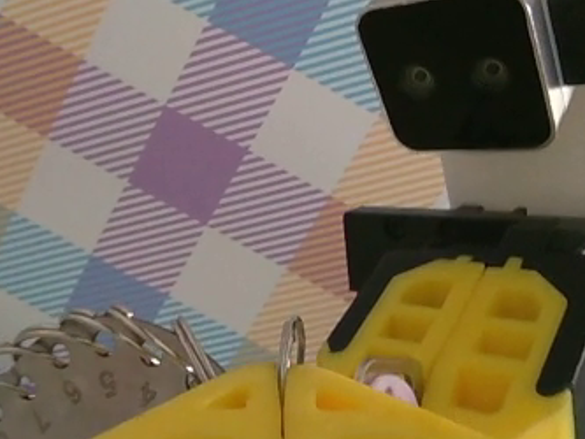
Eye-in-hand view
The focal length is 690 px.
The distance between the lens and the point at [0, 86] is 64.2 cm.
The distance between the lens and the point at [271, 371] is 9.0 cm.
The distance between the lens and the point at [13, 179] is 67.6 cm.
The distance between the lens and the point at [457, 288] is 15.1 cm.
